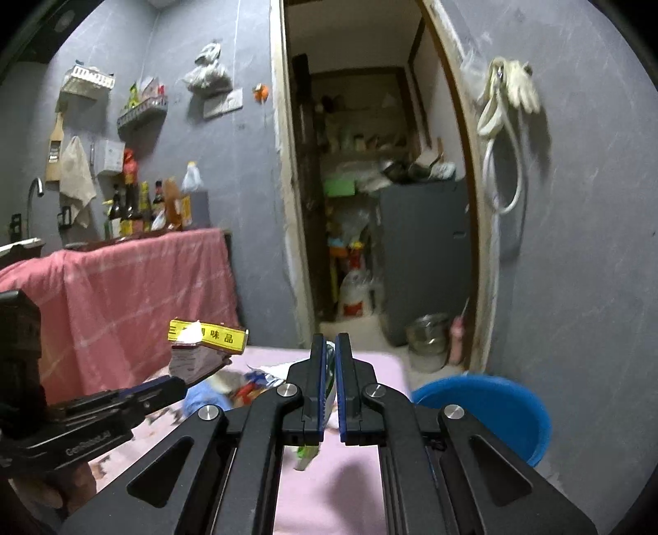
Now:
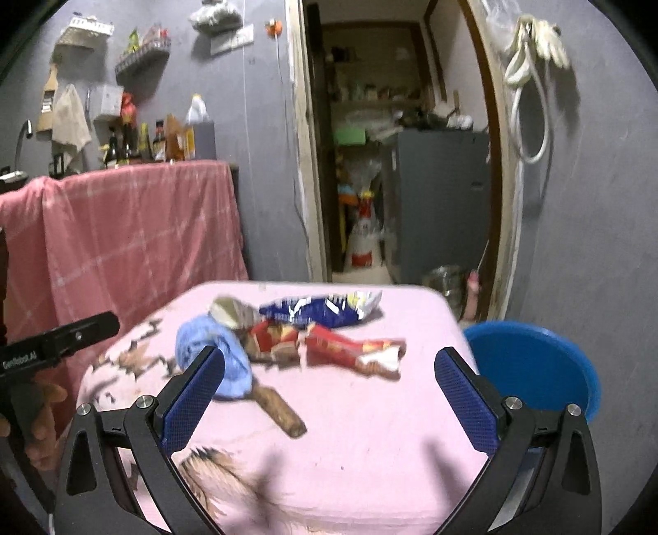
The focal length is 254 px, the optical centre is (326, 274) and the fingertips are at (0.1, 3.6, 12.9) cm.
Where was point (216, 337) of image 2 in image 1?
[211, 399]
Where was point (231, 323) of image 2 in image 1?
[222, 388]
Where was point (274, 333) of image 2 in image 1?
[256, 395]
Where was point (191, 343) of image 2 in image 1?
[194, 401]
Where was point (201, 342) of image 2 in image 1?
[200, 402]
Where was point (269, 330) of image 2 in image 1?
[252, 393]
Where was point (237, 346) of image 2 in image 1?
[228, 406]
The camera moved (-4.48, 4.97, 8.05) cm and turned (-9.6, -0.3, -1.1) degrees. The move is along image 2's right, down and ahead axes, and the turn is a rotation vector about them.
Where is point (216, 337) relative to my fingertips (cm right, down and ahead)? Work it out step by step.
In image 1: (211, 399)
Lens distortion: too large to triangulate
Depth ≈ 20.4 cm
Right of the camera ≈ -9.7 cm
Down from the camera ≈ 5.5 cm
From the fingertips = (right, down, depth) − fingertips = (-9.7, 5.5, 20.4) − (0.1, 3.6, 12.9) = (-9.8, 1.9, 7.5) cm
Between the fingers? no
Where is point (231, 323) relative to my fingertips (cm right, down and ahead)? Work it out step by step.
In image 1: (222, 388)
Lens distortion: too large to triangulate
Depth ≈ 22.2 cm
Right of the camera ≈ -8.9 cm
Down from the camera ≈ 4.6 cm
From the fingertips = (right, down, depth) − fingertips = (-8.9, 4.6, 22.2) − (0.1, 3.6, 12.9) = (-9.0, 1.0, 9.3) cm
Between the fingers? no
